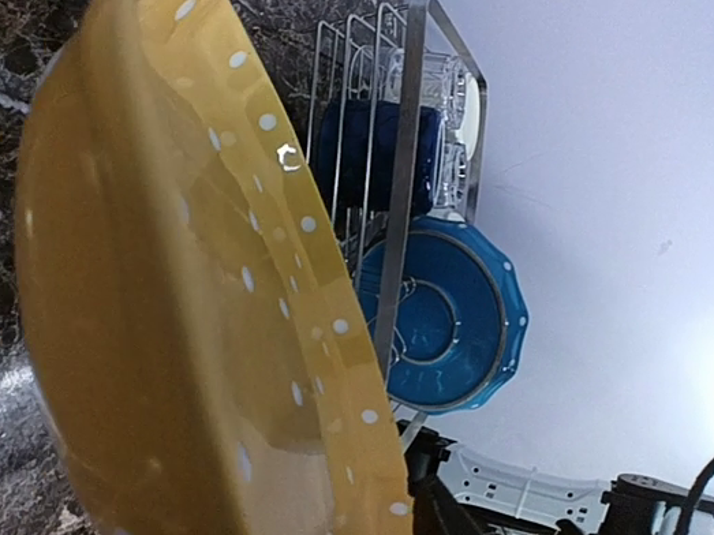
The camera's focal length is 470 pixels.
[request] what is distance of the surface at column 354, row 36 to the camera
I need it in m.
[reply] ~0.433 meters
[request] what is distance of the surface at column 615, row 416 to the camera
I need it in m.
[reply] ~0.638 meters
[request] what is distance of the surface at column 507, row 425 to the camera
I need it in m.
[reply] ~0.712 meters
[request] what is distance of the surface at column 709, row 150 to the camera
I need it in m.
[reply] ~0.506 meters
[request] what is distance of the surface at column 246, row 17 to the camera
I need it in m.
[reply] ~0.278 meters
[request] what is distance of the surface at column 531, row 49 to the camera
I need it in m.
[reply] ~0.569 meters
